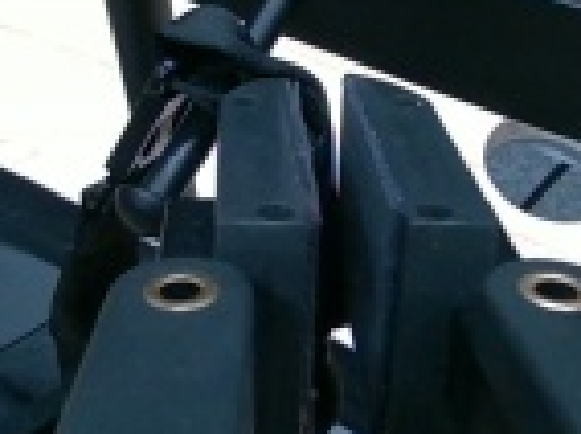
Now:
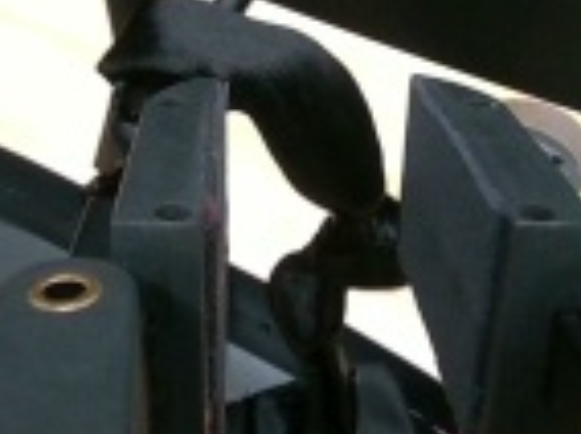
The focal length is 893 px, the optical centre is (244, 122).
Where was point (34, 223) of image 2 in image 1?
[37, 245]
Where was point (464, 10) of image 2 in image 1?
[510, 51]
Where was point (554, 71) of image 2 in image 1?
out of view
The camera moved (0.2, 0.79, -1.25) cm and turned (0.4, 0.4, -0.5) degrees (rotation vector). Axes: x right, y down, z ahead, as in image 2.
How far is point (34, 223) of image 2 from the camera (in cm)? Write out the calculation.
Match in image 1: (37, 245)
Lens distortion: small
With the camera's turn undone = (37, 245) rotated by (-0.4, -0.4, 0.5) degrees = (29, 250)
Shift in y = 250 - 223 = 27 px
Pixels from centre = 250 - 122 = 128 px
Depth = (focal length · move down - pixels from centre · move ahead) / shift = (893 · 0.79 - 128 · (-1.25)) / 27 = (705.47 - (-160)) / 27 = 865.47 / 27 = 32.1 cm
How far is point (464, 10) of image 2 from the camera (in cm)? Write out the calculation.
Match in image 1: (510, 51)
Lens distortion: small
With the camera's turn undone = (510, 51) rotated by (-0.4, -0.4, 0.5) degrees = (504, 60)
Shift in y = 60 - 10 = 50 px
Pixels from centre = 60 - 122 = -62 px
Depth = (focal length · move down - pixels from centre · move ahead) / shift = (893 · 0.79 - (-62) · (-1.25)) / 50 = (705.47 - 77.5) / 50 = 627.97 / 50 = 12.6 cm
